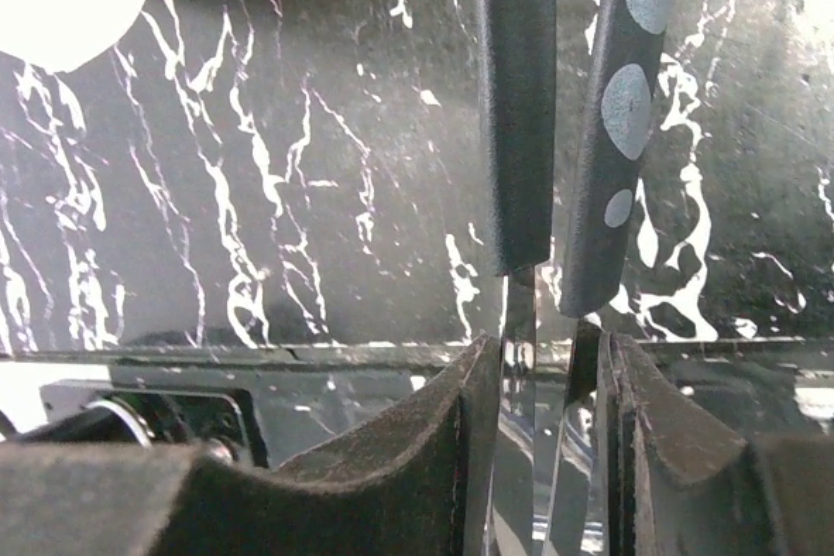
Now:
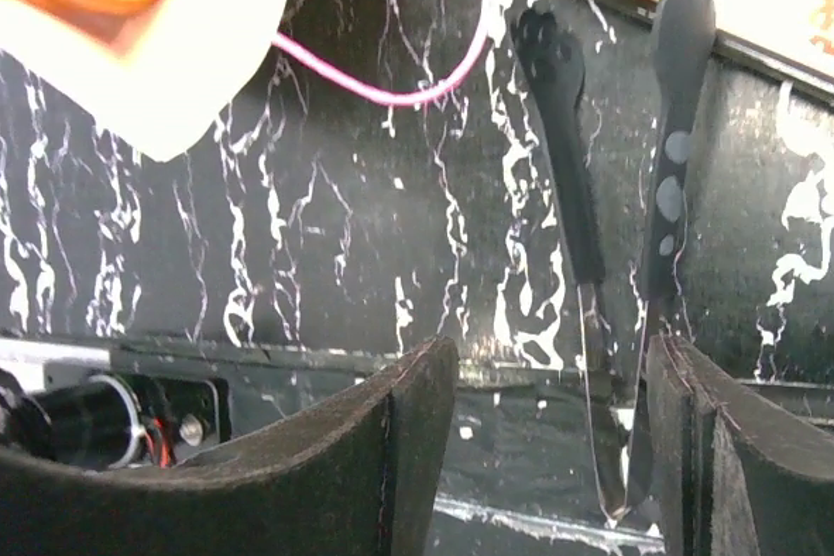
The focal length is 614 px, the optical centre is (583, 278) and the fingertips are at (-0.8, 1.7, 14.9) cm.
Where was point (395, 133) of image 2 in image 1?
[413, 21]
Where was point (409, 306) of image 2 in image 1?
[472, 273]
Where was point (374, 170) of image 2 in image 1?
[390, 82]
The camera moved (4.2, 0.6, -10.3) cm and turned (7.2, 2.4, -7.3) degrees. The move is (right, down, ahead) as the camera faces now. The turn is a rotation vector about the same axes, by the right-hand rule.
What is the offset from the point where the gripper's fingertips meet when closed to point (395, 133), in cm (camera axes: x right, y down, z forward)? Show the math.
Match in image 1: (413, 21)
Lens distortion: small
With the camera's turn undone = (413, 21) rotated by (-7.2, -2.4, 7.3) degrees = (422, 85)
Shift in y = 85 - 133 = -48 px
Pixels from centre = 85 - 278 = -193 px
Depth = (focal length * move down - pixels from centre * move ahead) / shift = (614 * 0.6 - (-193) * (-10.3)) / (-48) = (368.4 - 1987.9) / (-48) = -1619.5 / (-48) = 33.7 cm
Right of the camera = (x - centre x) * depth / focal length = (395 - 583) * 33.7 / 614 = -10.3 cm
Down from the camera = (y - centre y) * depth / focal length = (133 - 278) * 33.7 / 614 = -8.0 cm
Offset = (right, down, depth) - fingertips = (-10.3, -8.0, 33.7) - (-0.8, 1.7, 14.9) = (-9.5, -9.7, 18.8) cm
Between the fingers? no
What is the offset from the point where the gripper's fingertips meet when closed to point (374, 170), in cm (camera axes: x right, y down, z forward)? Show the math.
Match in image 1: (390, 82)
Lens distortion: small
With the camera's turn undone = (390, 82) rotated by (-7.2, -2.4, 7.3) degrees = (390, 138)
Shift in y = 138 - 170 = -32 px
Pixels from centre = 138 - 278 = -140 px
Depth = (focal length * move down - pixels from centre * move ahead) / shift = (614 * 0.6 - (-140) * (-10.3)) / (-32) = (368.4 - 1442) / (-32) = -1073.6 / (-32) = 33.5 cm
Right of the camera = (x - centre x) * depth / focal length = (374 - 583) * 33.5 / 614 = -11.4 cm
Down from the camera = (y - centre y) * depth / focal length = (170 - 278) * 33.5 / 614 = -5.9 cm
Offset = (right, down, depth) - fingertips = (-11.4, -5.9, 33.5) - (-0.8, 1.7, 14.9) = (-10.6, -7.6, 18.6) cm
Between the fingers? no
